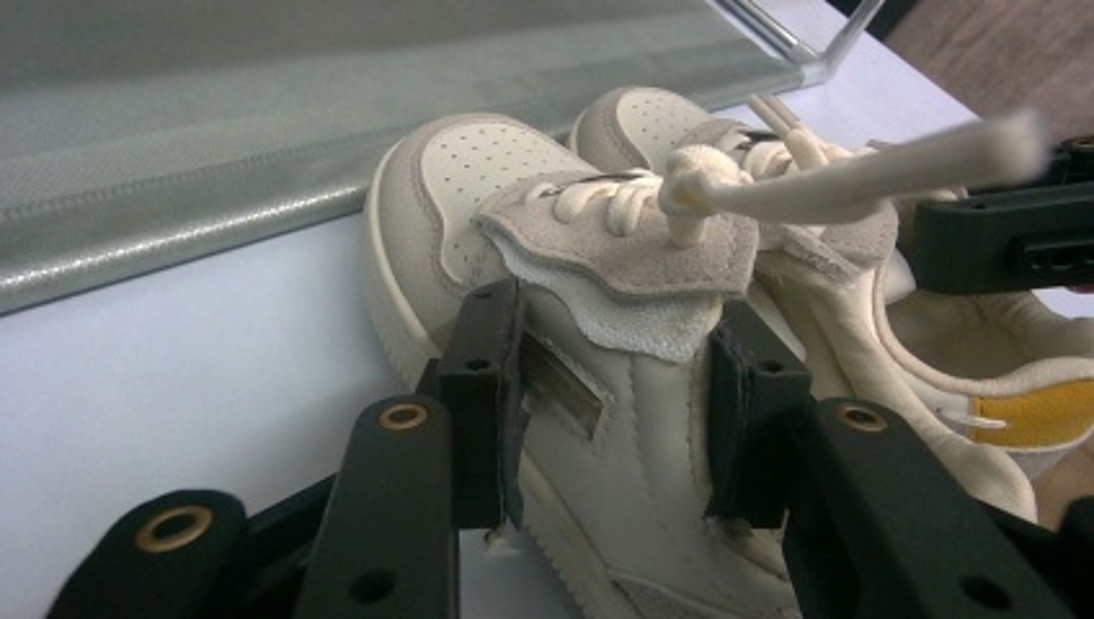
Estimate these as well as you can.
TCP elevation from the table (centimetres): 4.5
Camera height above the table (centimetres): 13.6
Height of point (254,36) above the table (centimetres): 0.0
